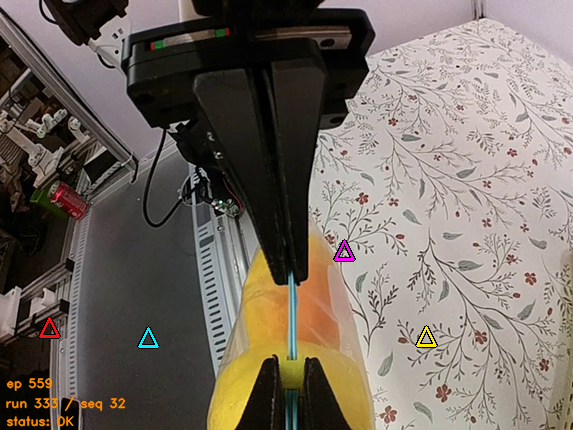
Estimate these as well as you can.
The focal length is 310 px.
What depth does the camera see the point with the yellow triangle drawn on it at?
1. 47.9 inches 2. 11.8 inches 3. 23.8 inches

2

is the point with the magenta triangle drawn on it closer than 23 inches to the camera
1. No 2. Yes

2

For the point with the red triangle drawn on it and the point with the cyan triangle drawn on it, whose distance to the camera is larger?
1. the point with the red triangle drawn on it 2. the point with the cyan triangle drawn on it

1

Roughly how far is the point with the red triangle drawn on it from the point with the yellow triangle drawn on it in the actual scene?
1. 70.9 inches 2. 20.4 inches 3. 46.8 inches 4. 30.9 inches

4

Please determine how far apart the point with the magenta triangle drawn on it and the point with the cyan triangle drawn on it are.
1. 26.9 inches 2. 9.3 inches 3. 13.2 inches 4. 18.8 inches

3

